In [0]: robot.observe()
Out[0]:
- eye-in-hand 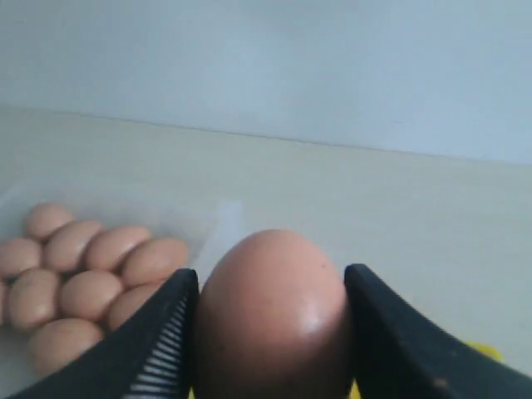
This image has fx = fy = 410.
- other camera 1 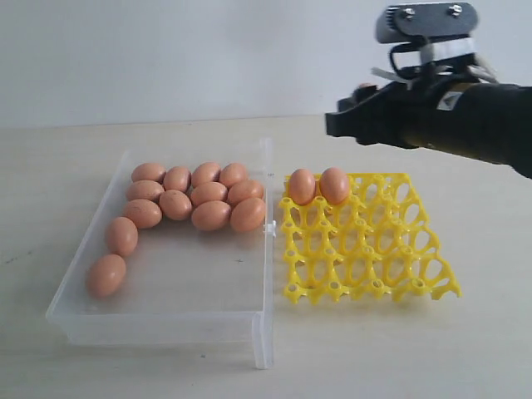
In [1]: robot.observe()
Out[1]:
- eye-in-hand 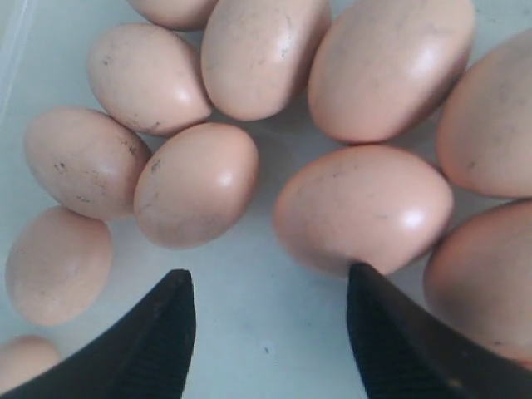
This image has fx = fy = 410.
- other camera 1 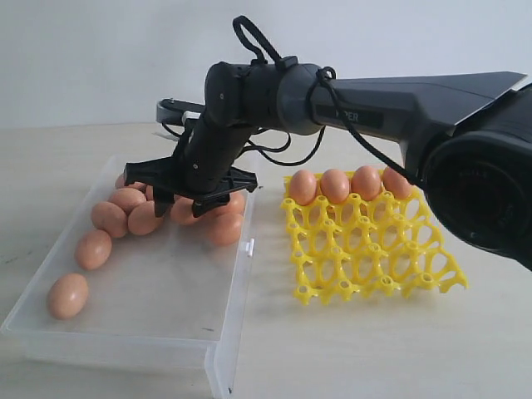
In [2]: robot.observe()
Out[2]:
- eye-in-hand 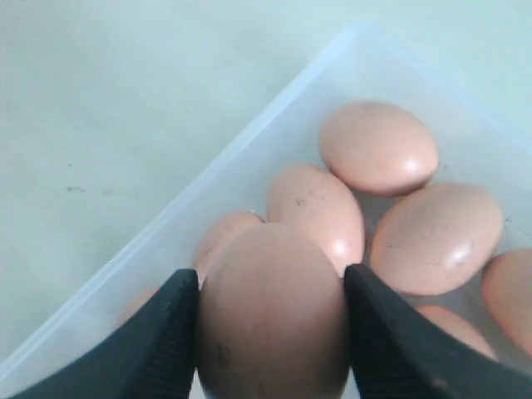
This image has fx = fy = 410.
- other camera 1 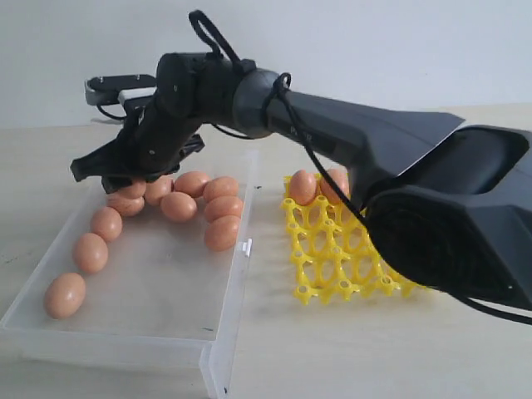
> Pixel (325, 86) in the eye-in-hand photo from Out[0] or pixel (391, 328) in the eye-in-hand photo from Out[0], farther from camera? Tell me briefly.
Looks like pixel (325, 86) in the eye-in-hand photo from Out[0].
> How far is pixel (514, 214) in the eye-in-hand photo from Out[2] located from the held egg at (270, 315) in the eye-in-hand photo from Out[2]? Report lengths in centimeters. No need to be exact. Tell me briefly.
That's roughly 16 centimetres.
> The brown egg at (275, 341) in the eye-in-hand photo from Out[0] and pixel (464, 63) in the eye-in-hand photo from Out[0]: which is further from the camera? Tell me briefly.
Pixel (464, 63) in the eye-in-hand photo from Out[0] sits farther back.
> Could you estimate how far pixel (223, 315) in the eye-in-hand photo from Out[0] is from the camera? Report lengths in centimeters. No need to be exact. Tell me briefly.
Its depth is about 9 centimetres.
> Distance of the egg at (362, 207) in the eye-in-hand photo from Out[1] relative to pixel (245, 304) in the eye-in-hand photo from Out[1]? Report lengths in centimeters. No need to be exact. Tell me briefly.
~9 centimetres
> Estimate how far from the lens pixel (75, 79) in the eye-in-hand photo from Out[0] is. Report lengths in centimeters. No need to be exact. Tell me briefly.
59 centimetres.
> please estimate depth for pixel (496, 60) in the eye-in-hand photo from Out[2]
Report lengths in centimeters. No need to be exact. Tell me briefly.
Roughly 22 centimetres from the viewpoint.
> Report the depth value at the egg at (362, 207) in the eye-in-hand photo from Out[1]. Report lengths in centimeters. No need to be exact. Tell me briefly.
Around 12 centimetres.
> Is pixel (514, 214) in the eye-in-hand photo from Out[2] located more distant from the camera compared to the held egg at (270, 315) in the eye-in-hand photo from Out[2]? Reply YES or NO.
YES
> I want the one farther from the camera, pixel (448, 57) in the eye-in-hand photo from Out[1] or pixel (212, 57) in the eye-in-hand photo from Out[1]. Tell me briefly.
Pixel (212, 57) in the eye-in-hand photo from Out[1] lies farther out.
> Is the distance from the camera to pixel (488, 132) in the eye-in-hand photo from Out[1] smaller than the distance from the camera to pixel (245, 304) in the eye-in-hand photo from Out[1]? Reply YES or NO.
YES
